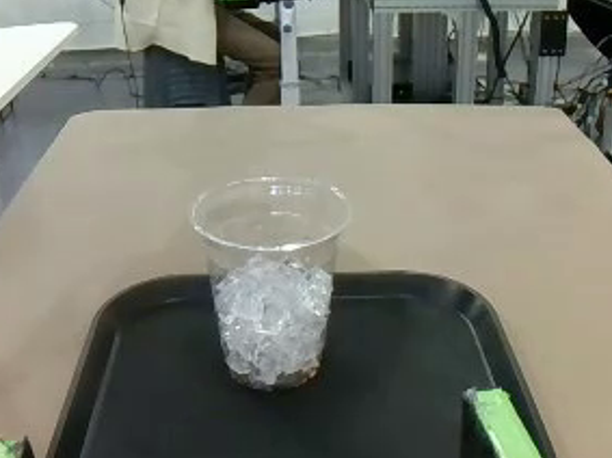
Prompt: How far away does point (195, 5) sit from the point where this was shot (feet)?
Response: About 7.2 ft.

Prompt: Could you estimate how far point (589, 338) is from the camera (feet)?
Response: About 1.7 ft.

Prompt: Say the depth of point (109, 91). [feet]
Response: About 11.7 ft.

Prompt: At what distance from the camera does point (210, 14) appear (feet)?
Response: About 7.4 ft.

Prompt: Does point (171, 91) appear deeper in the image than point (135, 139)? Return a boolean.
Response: True

